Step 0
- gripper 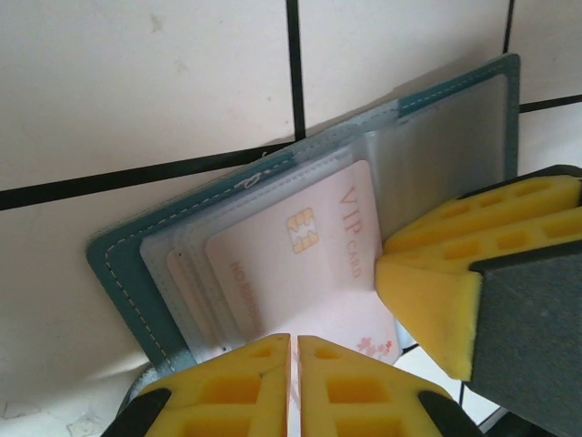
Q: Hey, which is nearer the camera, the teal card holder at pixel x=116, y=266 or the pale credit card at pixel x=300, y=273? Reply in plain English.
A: The teal card holder is the nearer one.
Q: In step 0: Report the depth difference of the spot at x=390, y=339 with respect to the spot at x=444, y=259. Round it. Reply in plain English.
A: The spot at x=390, y=339 sits 5 centimeters further back.
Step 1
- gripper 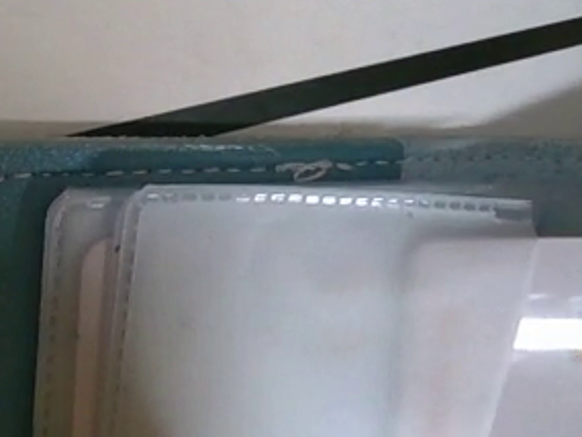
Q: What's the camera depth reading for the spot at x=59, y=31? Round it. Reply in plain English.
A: Somewhere near 8 centimeters.
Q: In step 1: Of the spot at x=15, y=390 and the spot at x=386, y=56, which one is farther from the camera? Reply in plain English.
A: The spot at x=386, y=56 sits farther back.
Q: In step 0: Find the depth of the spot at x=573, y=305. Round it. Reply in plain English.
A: The camera is 8 centimeters from the spot at x=573, y=305.
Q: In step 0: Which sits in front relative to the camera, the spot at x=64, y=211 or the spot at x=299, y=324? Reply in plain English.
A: Closer: the spot at x=64, y=211
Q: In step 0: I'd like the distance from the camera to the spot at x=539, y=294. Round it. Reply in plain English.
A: It's 8 centimeters away.
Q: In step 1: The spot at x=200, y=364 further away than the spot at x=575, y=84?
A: No
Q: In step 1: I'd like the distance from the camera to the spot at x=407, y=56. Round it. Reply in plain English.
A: Roughly 11 centimeters from the viewpoint.
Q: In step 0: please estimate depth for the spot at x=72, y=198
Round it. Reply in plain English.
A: It's about 8 centimeters away.
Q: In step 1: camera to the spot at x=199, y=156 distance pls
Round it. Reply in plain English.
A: Estimated at 9 centimeters.
